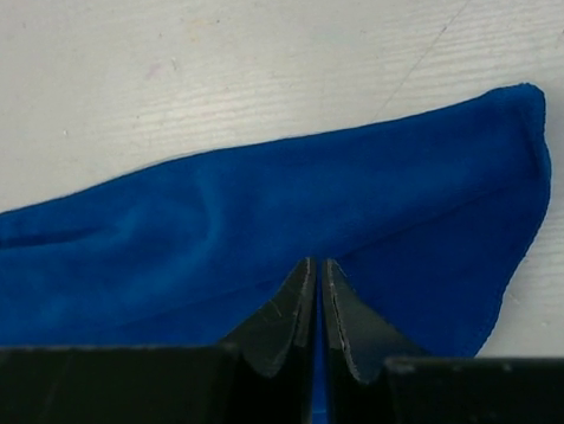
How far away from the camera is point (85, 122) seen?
0.931 ft

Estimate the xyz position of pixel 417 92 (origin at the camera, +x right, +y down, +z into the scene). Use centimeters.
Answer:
(6.2, -5.5, 20.9)

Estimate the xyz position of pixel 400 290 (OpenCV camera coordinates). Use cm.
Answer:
(5.8, 3.9, 22.5)

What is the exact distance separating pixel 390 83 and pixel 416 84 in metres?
0.012

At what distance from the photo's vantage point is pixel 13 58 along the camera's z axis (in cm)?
29.4

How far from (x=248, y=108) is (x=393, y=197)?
8.8cm

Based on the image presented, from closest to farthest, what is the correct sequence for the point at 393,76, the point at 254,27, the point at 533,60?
the point at 533,60 → the point at 393,76 → the point at 254,27

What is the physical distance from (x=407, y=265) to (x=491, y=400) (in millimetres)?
197

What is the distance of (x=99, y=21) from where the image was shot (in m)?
0.265

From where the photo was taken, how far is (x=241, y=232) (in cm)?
24.1

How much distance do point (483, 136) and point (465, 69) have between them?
31mm

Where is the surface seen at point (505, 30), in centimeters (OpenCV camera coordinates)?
(9.5, -7.7, 19.0)

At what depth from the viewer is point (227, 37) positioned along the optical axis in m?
0.238

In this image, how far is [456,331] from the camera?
0.702 feet

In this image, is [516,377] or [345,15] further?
[345,15]

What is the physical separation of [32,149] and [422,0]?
248 millimetres

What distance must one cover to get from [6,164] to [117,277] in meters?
0.112

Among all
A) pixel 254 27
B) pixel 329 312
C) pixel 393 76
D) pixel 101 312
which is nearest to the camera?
pixel 329 312

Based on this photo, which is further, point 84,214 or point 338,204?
point 84,214

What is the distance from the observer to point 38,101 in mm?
294

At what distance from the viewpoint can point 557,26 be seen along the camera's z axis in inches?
7.16

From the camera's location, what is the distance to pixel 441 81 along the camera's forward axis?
0.204 m

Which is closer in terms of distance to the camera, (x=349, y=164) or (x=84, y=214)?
(x=349, y=164)
